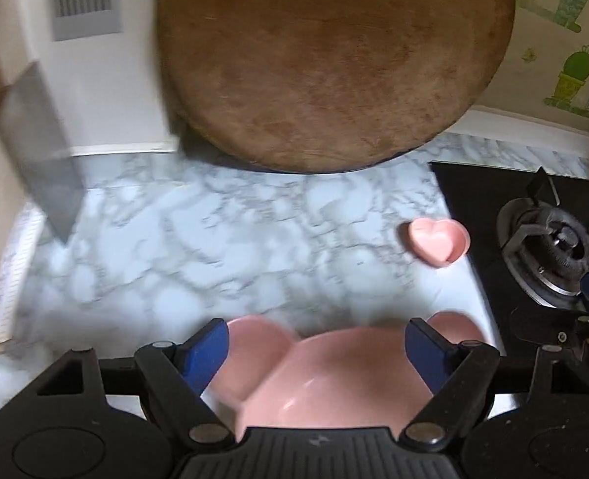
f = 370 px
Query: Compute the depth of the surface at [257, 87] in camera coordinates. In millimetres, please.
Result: ~351 millimetres.
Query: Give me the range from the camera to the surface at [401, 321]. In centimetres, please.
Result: ~36 centimetres.
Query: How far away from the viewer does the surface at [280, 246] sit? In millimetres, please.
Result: ~406 millimetres.
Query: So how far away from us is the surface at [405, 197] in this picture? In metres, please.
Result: ~0.47 metres.
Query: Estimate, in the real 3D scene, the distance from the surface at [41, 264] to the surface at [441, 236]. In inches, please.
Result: ~18 inches.
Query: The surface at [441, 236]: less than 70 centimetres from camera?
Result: Yes.
